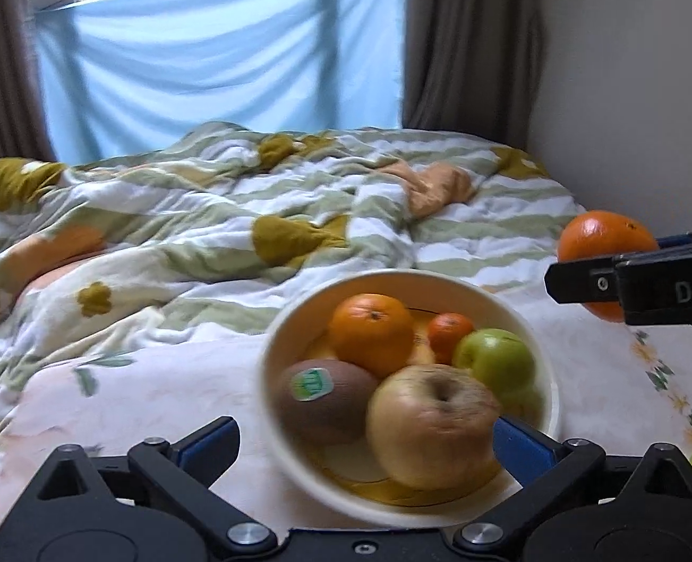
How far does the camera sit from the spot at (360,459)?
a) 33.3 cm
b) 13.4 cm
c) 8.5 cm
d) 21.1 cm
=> d) 21.1 cm
